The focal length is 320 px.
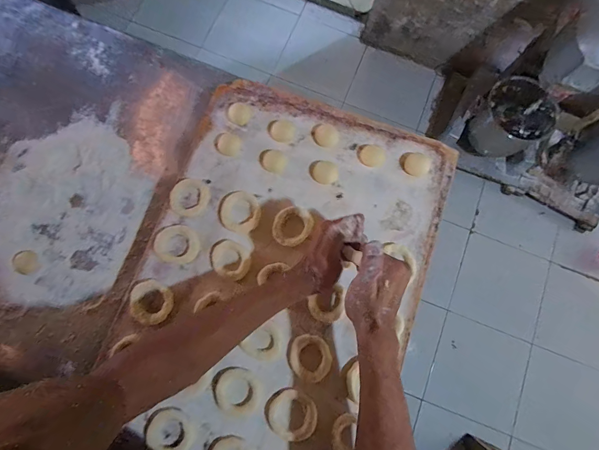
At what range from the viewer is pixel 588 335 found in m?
1.435

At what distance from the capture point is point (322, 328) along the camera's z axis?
46.4 centimetres

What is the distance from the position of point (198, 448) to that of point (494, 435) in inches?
54.04

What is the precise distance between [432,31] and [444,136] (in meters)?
0.531

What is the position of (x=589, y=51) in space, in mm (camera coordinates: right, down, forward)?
(863, -516, 954)

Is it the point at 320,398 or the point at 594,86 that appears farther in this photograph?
the point at 594,86

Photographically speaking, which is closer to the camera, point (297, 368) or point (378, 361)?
point (378, 361)

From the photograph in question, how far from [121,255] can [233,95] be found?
1.106 feet

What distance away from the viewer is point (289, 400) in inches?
17.45

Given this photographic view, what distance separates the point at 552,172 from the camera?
1.450 m

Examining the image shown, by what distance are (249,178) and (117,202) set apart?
24.9cm

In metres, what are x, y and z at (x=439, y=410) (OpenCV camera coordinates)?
(0.584, 0.773, 1.309)

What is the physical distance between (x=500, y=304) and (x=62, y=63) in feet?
5.433

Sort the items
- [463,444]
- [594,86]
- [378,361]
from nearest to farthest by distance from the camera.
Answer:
[378,361], [594,86], [463,444]

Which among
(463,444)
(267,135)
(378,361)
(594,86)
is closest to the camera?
(378,361)

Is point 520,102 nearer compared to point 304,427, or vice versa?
point 304,427

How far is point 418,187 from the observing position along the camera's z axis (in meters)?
0.523

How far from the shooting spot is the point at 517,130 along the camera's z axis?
1.360 m

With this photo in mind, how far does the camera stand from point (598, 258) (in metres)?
1.482

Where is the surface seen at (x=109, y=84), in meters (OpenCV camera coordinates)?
(-0.362, -0.267, 0.623)

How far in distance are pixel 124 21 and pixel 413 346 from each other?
2.182 m

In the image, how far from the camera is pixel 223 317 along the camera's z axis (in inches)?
17.11

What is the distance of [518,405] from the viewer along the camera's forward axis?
1.308 meters
